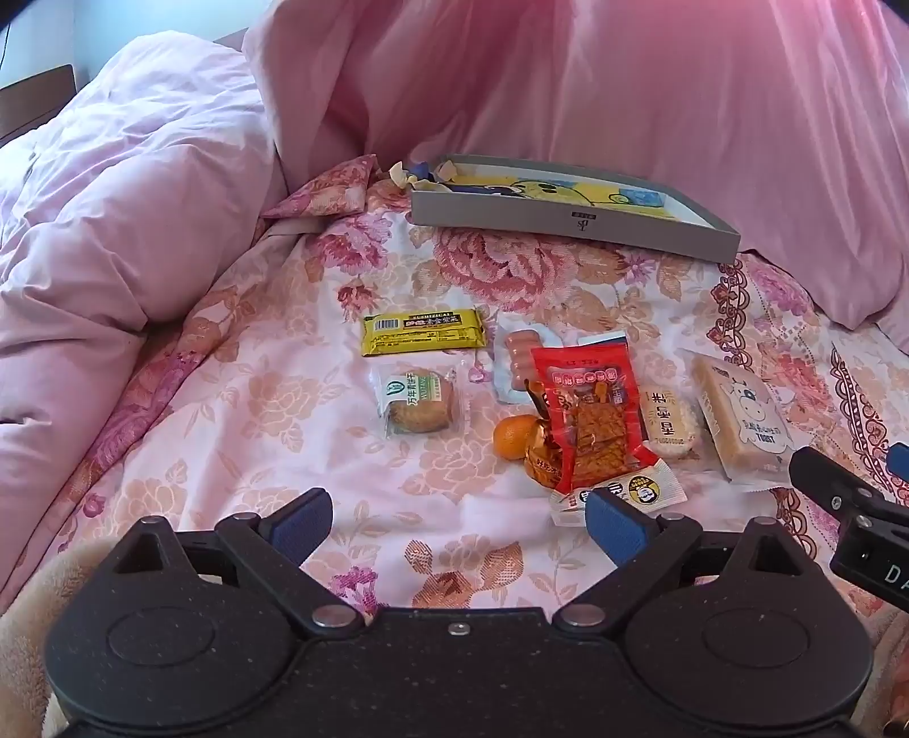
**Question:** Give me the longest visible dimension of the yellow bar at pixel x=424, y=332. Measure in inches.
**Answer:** 4.3 inches

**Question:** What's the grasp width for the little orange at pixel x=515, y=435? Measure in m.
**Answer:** 0.026 metres

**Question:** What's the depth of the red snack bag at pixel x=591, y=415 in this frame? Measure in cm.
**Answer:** 28.3 centimetres

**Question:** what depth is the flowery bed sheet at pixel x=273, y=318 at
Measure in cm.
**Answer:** 40.1 centimetres

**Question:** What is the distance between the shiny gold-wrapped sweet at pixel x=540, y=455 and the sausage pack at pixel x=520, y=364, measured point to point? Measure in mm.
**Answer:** 102 millimetres

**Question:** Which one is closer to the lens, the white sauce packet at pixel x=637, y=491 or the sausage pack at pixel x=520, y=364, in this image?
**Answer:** the white sauce packet

